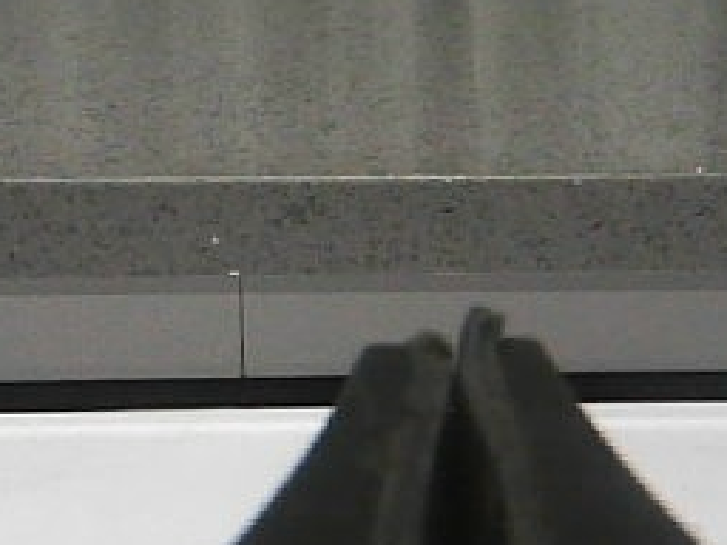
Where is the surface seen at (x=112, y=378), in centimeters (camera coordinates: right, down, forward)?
(-9.9, 4.1, 56.6)

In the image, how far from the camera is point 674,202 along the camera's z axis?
0.51m

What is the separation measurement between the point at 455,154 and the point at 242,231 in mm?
87

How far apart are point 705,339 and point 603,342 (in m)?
0.04

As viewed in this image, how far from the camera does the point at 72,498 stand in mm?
504

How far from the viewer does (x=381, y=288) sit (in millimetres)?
535

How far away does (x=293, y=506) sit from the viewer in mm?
94

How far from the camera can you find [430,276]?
0.53 meters

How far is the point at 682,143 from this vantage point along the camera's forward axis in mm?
543

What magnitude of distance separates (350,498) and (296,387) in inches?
18.64

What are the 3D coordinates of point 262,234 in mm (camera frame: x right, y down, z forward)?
(-37, -14, 522)

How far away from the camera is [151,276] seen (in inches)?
20.92

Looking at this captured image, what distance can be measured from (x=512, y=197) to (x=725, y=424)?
121 millimetres

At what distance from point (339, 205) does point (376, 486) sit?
422 mm

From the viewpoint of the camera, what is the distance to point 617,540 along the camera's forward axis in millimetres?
86

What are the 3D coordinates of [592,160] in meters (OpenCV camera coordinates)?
(0.087, -0.043, 0.527)

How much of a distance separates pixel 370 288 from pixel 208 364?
0.07 m

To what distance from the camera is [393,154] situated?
53.9cm
